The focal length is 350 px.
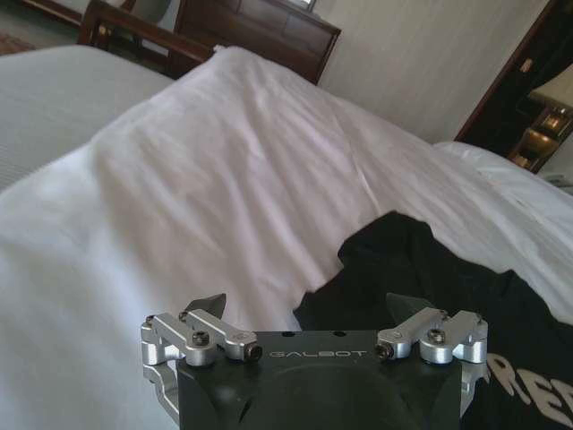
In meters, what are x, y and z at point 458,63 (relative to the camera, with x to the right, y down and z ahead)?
(1.550, -1.427, 3.188)

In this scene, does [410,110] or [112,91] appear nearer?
[112,91]

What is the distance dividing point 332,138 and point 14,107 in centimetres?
64.4

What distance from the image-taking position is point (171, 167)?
0.39 metres

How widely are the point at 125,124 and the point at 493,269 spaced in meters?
0.59

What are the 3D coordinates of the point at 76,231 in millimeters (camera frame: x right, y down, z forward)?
(-148, 8, 245)

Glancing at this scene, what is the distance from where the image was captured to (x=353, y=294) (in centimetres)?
31.9

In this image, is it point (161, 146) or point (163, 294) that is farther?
point (161, 146)

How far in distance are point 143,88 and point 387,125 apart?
0.83 metres

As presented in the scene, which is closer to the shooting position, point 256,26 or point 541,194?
point 541,194

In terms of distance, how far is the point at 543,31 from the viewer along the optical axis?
115.08 inches

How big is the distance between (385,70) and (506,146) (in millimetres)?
1363

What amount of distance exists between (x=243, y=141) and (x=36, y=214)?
1.115ft

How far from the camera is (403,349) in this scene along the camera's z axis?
5.03 inches

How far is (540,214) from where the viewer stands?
1.05 m

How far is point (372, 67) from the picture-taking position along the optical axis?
3.20 m

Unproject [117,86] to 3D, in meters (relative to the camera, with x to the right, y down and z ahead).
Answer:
(-0.491, -0.384, 1.007)

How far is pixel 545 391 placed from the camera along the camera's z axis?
33.7 centimetres

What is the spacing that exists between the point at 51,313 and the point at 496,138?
12.654ft

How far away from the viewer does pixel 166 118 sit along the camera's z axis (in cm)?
53.1

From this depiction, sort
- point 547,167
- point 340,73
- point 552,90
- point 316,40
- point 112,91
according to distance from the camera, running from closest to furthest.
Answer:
1. point 112,91
2. point 552,90
3. point 547,167
4. point 316,40
5. point 340,73

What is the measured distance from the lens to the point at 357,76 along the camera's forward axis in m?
3.23

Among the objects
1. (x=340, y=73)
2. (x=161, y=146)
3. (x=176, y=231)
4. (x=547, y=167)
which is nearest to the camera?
(x=176, y=231)
